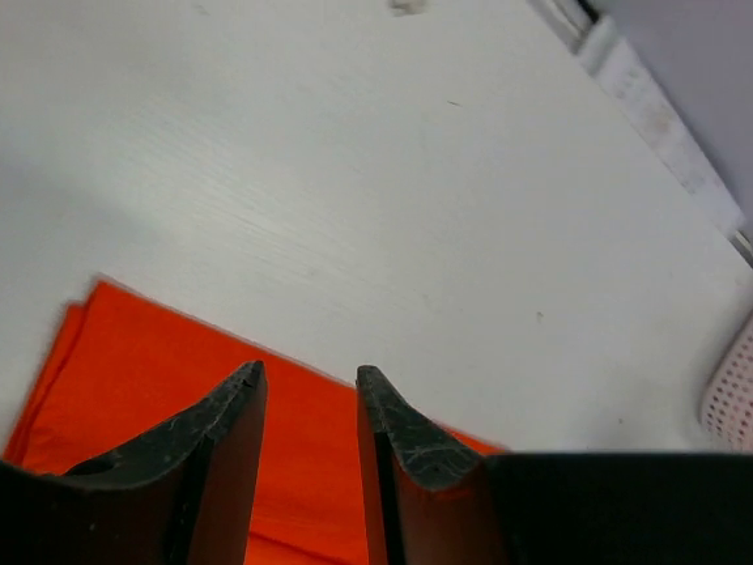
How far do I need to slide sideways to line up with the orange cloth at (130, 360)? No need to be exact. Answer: 11 centimetres left
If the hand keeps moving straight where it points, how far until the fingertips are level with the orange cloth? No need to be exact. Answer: About 8 centimetres
